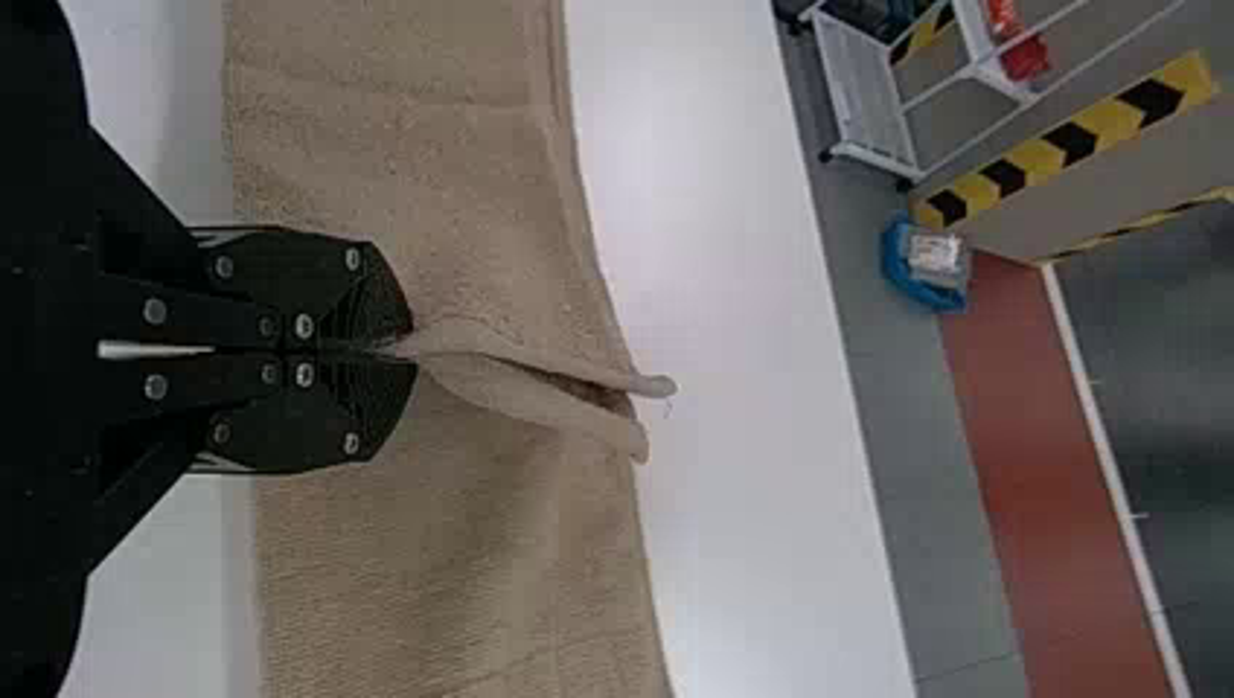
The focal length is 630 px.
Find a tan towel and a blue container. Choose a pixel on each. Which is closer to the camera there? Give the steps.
Tan towel: pixel (394, 580), depth: about 24.8 cm
Blue container: pixel (900, 274), depth: about 189.9 cm
Comparison: 24.8 < 189.9
Closer: tan towel
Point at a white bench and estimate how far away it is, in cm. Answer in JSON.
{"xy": [729, 362], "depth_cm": 39.6}
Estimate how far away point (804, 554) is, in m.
0.379
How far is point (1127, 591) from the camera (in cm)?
211.9
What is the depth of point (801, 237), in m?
0.472
